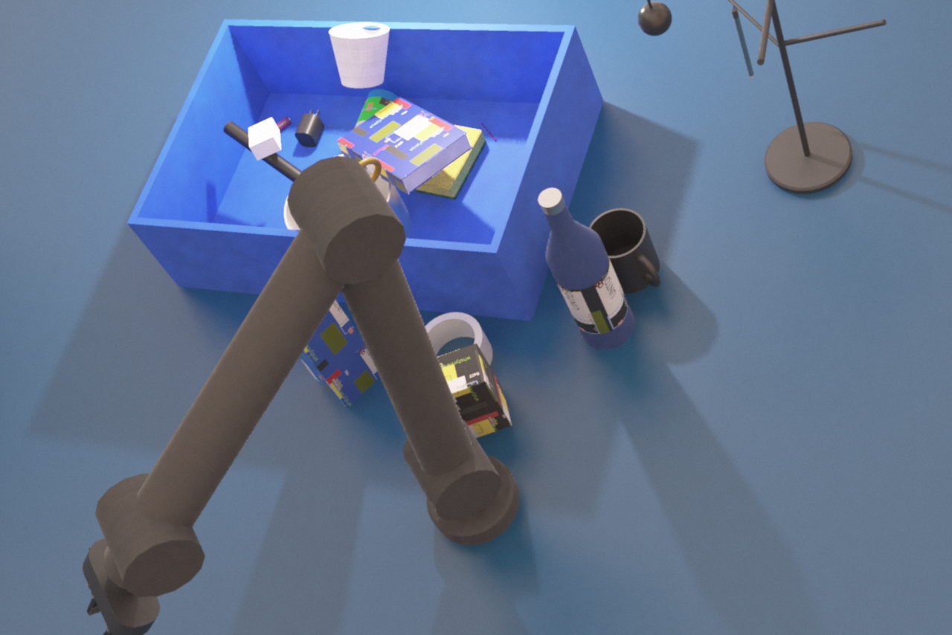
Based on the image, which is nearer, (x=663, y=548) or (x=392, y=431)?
(x=663, y=548)

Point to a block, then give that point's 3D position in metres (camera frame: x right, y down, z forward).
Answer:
[264, 138], at (-0.317, -0.268, 2.453)

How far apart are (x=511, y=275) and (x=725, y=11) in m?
0.606

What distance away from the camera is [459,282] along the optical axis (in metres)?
2.279

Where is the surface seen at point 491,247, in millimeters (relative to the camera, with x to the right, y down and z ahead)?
(20, -93, 2187)

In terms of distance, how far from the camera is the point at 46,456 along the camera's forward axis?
245.4 centimetres

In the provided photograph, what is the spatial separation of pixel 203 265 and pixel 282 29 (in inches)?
15.75

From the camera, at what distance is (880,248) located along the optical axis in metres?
2.201

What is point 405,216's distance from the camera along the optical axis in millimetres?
2455

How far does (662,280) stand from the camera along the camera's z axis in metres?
2.282

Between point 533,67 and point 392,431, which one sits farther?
point 533,67

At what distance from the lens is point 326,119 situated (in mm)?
2656

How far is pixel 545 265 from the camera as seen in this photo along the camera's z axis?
92.22 inches

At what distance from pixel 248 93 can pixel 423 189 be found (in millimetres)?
382

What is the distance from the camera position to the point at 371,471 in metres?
2.258

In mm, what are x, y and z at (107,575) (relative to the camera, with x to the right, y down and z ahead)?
(-424, 297, 1883)

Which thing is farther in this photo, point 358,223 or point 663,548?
point 663,548

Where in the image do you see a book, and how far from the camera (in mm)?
(406, 144), 2382 mm

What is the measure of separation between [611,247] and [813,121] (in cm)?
34.6
